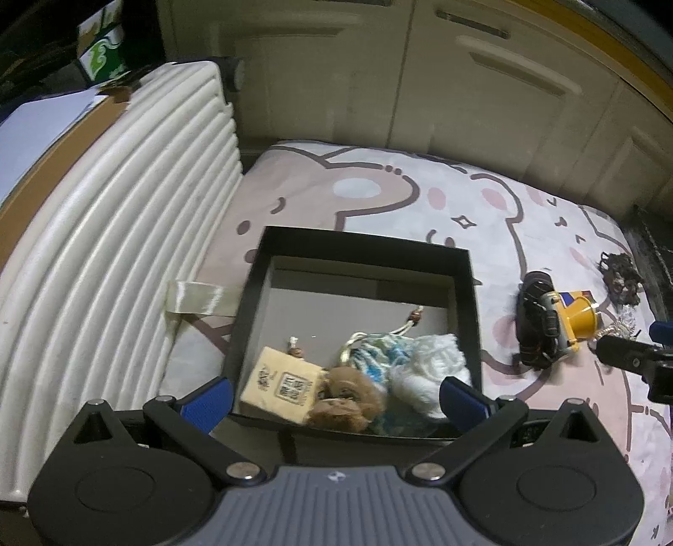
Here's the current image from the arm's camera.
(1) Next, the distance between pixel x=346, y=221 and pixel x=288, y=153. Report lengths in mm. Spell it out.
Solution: one hundred seventy-two millimetres
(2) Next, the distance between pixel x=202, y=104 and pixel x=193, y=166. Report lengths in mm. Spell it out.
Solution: seventy-two millimetres
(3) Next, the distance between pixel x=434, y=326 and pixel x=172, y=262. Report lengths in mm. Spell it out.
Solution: two hundred eighty millimetres
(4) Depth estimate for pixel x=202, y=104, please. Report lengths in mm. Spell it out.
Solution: two hundred sixty-four millimetres
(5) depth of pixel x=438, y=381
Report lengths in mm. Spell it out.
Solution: two hundred nine millimetres
